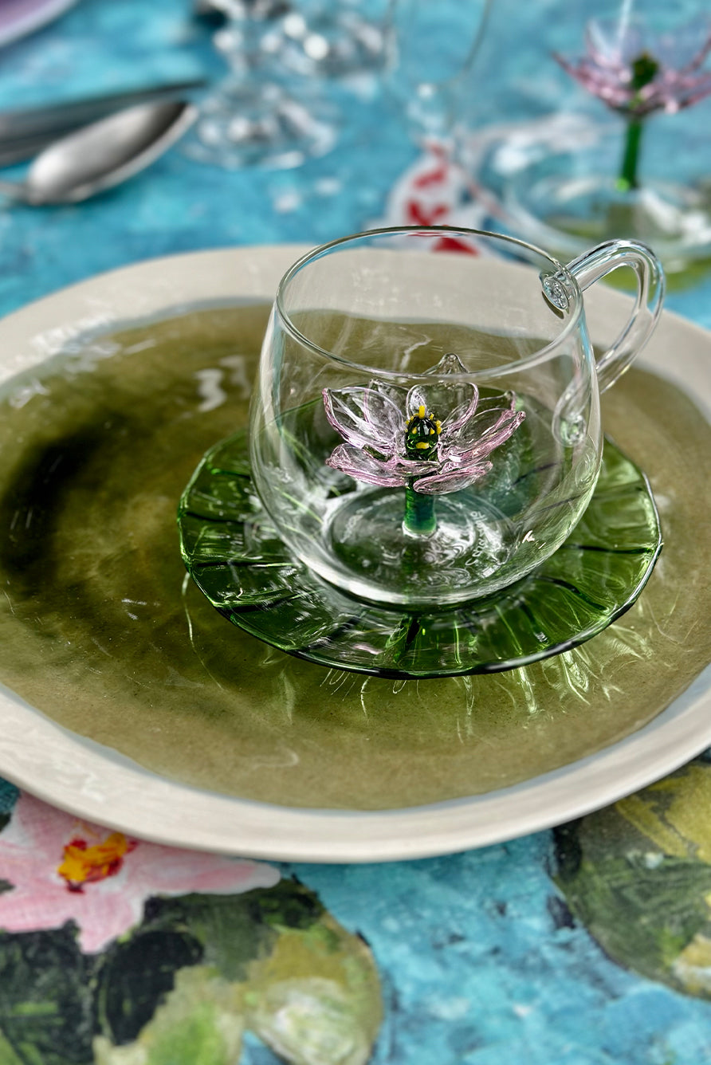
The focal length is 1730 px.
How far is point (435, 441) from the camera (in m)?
0.49
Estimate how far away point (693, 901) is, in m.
0.42
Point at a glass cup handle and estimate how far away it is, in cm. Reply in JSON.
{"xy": [642, 304], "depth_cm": 51.6}
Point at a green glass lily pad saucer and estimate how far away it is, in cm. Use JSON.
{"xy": [399, 634], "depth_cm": 46.6}
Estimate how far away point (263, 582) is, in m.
0.48
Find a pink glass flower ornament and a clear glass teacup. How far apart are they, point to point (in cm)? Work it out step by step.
Pink glass flower ornament: pixel (419, 434), depth ≈ 48.6 cm
Clear glass teacup: pixel (435, 407), depth ≈ 48.2 cm
Gap across the image ≈ 0.9 cm
Depth gap = 48.6 − 48.2 = 0.4 cm
Straight-line distance = √(gap across the image² + depth gap²) = √(0.9² + 0.4²) = 1.0 cm
